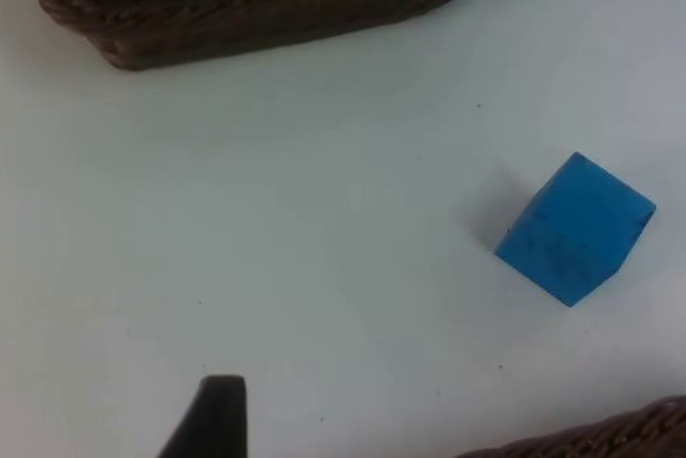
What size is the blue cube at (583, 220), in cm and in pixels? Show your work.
Physical size ≈ 6.8 cm
Endpoints: (538, 284), (615, 176)
Size in pixels = √((615 − 538)² + (284 − 176)²) = 133 px
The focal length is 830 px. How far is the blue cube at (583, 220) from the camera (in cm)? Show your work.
Distance = focal length × physical size / size in pixels = 830 × 6.8 / 133 = 42.4 cm
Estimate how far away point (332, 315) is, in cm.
42.3
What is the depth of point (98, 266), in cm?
41.9
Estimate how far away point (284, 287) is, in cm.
42.7
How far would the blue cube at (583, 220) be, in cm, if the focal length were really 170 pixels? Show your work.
Distance = focal length × physical size / size in pixels = 170 × 6.8 / 133 = 8.7 cm
